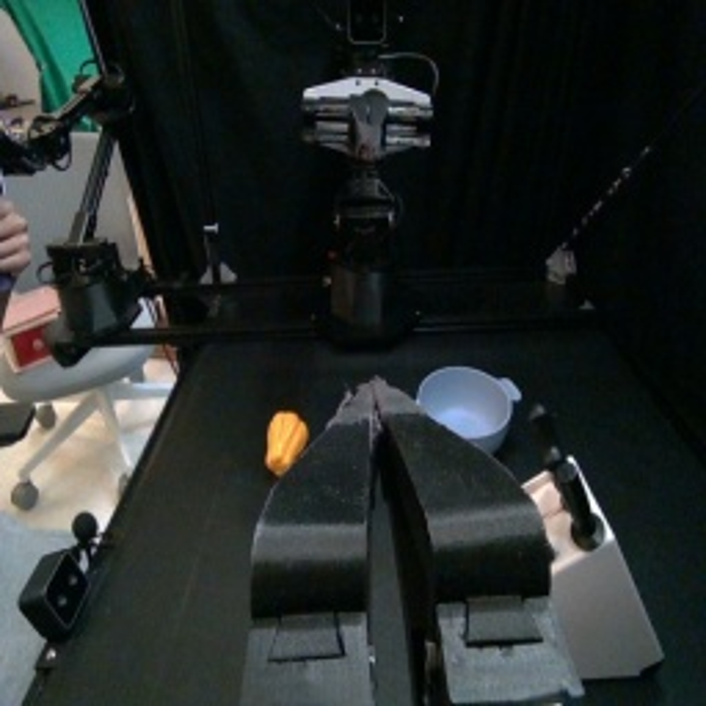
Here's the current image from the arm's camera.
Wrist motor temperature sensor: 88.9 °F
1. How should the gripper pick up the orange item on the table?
Gently, with a finger on each side
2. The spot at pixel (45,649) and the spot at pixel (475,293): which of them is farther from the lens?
spot at pixel (475,293)
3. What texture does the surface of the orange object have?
Lengthwise ridges and grooves
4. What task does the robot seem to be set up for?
It seems to be set up to pick up and move objects on a black table.
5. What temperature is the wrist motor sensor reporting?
88.9 °F
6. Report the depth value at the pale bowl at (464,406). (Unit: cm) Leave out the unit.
61.3
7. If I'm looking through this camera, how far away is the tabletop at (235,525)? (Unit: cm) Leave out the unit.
49.2
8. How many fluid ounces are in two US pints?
32 fluid ounces
